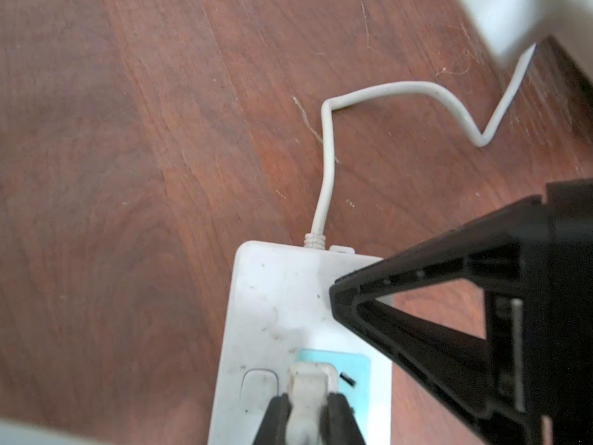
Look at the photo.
> Quick one: pixel (175, 56) or the white plug at (307, 377), which is farther out from the camera?
pixel (175, 56)
> Quick one: pixel (181, 29) or pixel (18, 362), which is farther out from the camera?
pixel (181, 29)
> Quick one: pixel (47, 53) or pixel (4, 221), which is farther out from the camera?
pixel (47, 53)
> how far away is pixel (33, 275) from the camera in this shot
Round it.
15 centimeters
> Camera-to-pixel (332, 140) range? Round it.
18 centimeters
